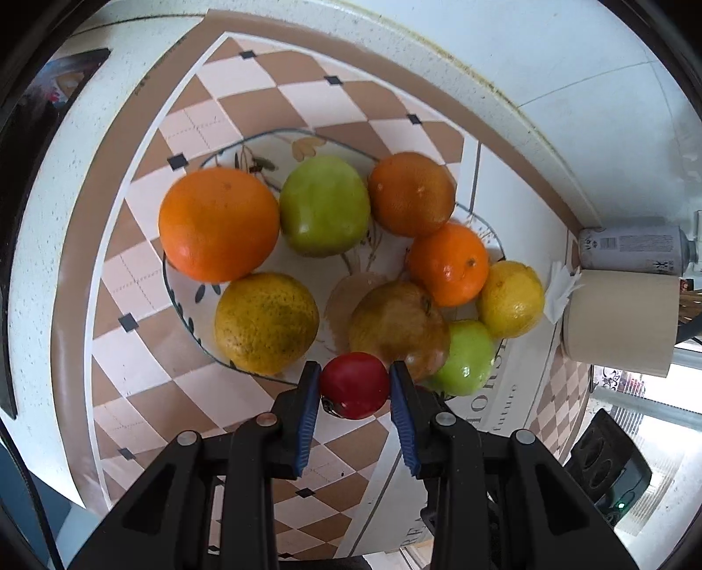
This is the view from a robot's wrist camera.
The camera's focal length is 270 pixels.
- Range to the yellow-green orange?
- 11.5 cm
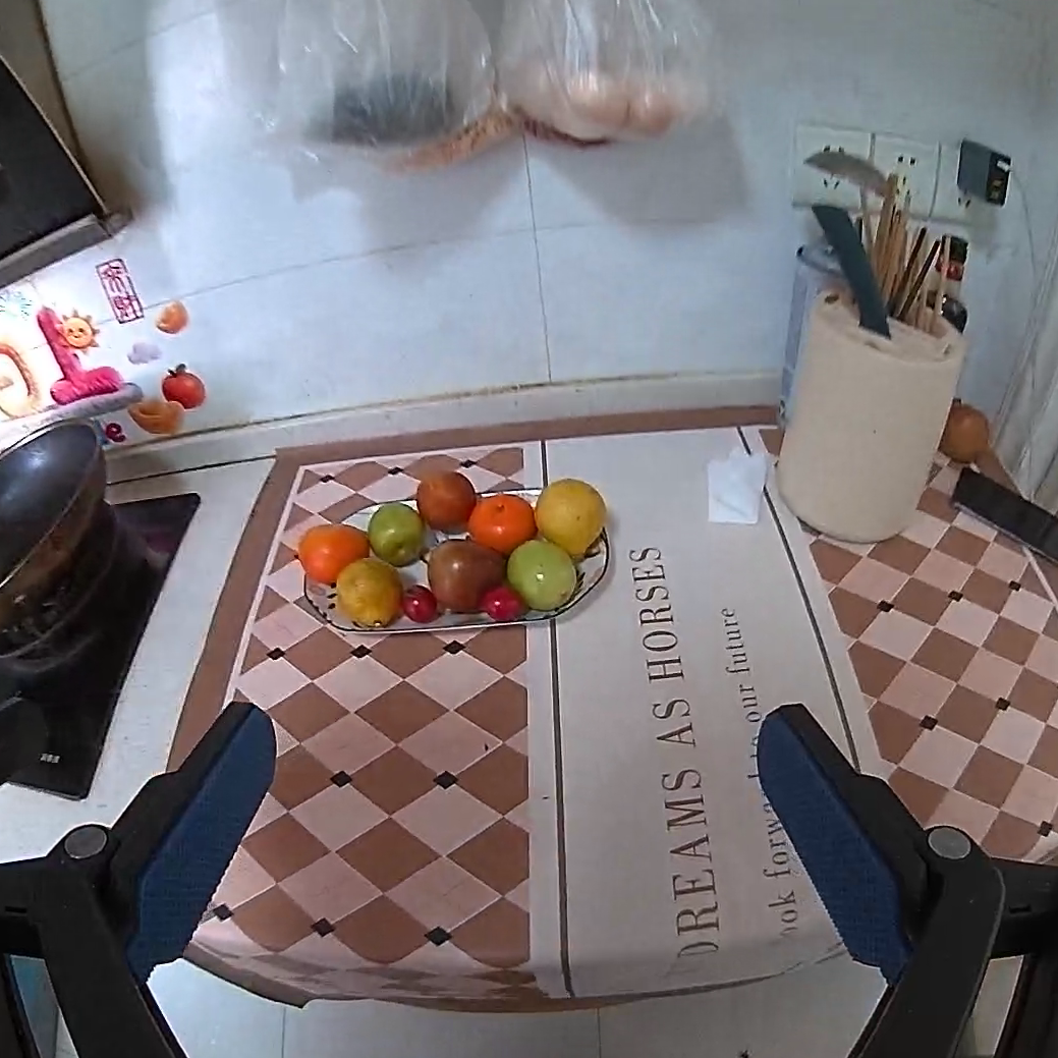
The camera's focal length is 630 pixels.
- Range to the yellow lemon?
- 52.1 cm
